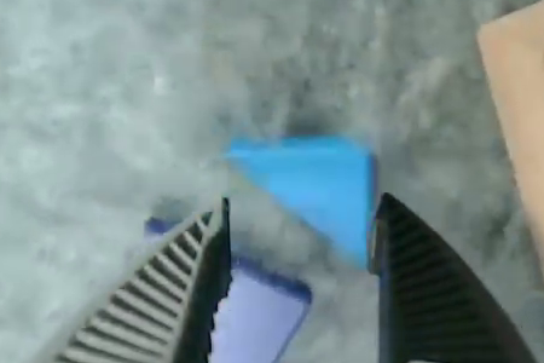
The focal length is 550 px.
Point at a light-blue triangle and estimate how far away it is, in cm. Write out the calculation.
Location: (319, 178)
Endpoints: (292, 213), (351, 140)
Size in the image = sqrt((351 - 292)**2 + (213 - 140)**2) = 94 px
Real size ~ 2.1 cm
Depth = focal length * real size / size in the image = 550 * 2.1 / 94 = 12.3 cm
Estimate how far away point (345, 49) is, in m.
0.117
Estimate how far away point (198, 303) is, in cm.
9.4
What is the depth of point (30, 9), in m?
0.112
